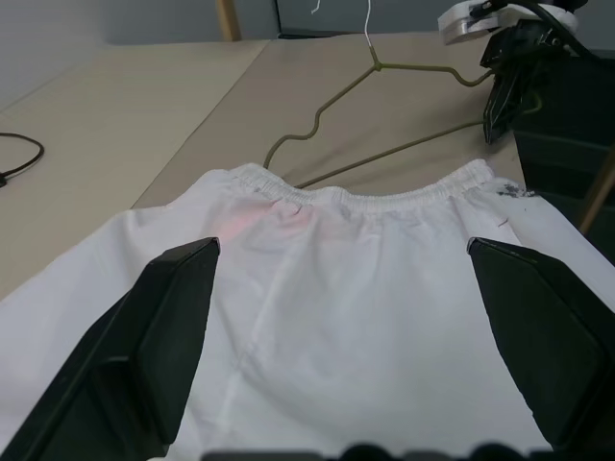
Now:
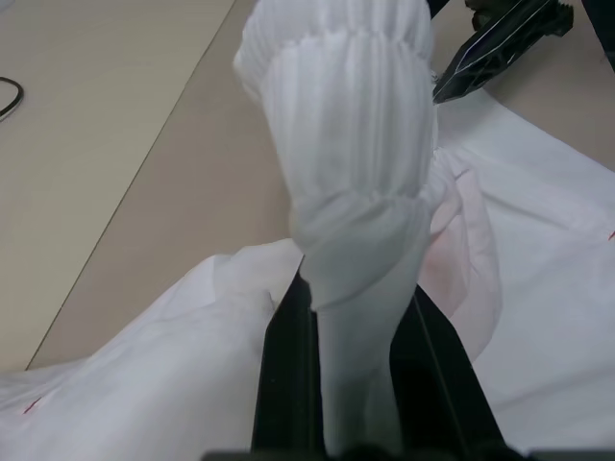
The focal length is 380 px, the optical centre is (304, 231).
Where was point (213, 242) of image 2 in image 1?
hidden
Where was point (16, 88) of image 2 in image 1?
[38, 147]
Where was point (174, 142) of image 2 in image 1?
[152, 198]
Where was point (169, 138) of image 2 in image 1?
[149, 194]
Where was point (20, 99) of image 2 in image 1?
[40, 156]
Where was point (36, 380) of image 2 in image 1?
out of view
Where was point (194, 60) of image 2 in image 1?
[184, 134]
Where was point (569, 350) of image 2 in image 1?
[426, 380]
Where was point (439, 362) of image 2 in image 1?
on the gripper
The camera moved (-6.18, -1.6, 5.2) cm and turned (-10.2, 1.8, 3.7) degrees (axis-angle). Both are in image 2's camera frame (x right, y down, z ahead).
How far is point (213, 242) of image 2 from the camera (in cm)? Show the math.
In image 1: hidden, so can't triangulate
Depth ≈ 24.3 cm
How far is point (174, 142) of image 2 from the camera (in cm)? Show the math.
In image 1: (152, 198)
Lens distortion: small
Without the rotation = (152, 198) rotated by (10.2, -1.8, -3.7) degrees = (129, 138)
Disparity in x = 129 − 174 = -45 px
Pixels from centre = 129 − 304 = -175 px
Depth = (focal length × move right − pixels from centre × move ahead) ÷ disparity = (380 × (-6.18) − (-175) × 5.2) ÷ (-45) = (-2348.4 − (-910)) ÷ (-45) = -1438.4 ÷ (-45) = 32.0 cm
